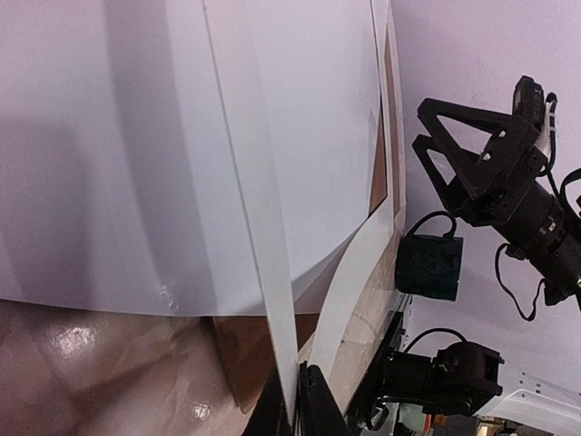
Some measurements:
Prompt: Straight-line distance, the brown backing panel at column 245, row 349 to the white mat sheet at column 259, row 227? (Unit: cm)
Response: 5.7 centimeters.

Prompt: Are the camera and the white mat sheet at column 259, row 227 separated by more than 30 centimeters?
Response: No.

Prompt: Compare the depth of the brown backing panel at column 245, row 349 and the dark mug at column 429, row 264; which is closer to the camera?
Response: The brown backing panel.

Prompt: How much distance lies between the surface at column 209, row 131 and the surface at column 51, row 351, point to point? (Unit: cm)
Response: 8.8 centimeters.

